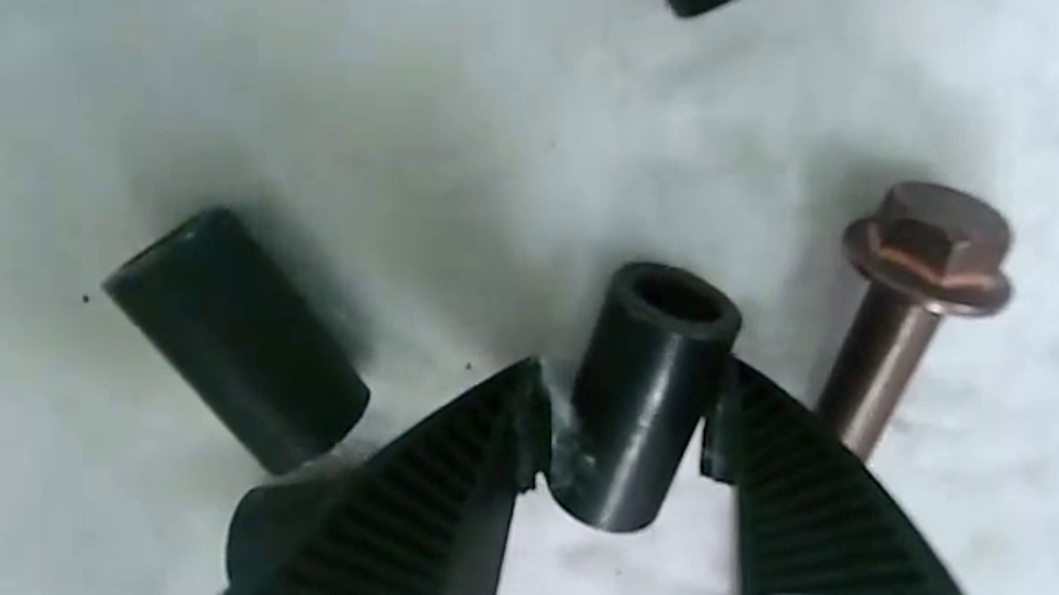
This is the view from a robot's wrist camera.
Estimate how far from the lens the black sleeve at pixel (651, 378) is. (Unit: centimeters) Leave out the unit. 11.6
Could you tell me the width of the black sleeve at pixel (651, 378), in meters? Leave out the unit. 0.019
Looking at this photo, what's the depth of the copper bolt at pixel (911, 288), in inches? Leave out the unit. 4.4
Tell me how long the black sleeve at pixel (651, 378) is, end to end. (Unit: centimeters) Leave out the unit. 4.1
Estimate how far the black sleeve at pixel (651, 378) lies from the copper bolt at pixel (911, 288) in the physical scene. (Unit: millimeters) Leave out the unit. 37
